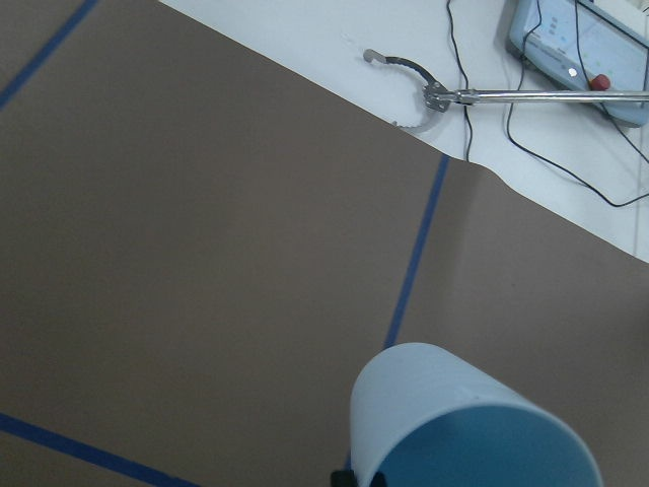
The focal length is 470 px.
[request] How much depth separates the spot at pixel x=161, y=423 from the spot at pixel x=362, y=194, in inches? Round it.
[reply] approximately 5 inches
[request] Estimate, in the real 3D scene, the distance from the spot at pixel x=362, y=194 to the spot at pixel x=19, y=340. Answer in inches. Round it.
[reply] approximately 13 inches
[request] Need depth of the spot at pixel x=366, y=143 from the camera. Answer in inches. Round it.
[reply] approximately 20 inches
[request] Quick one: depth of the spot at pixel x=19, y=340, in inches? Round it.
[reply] approximately 13 inches
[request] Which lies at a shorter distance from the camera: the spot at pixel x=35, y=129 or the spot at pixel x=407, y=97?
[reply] the spot at pixel x=35, y=129
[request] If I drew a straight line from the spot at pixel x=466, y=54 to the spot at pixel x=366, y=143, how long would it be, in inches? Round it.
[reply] approximately 15 inches
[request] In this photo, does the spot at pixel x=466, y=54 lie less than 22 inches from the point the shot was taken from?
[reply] no
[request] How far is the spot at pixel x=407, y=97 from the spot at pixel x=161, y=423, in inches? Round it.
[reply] approximately 21 inches
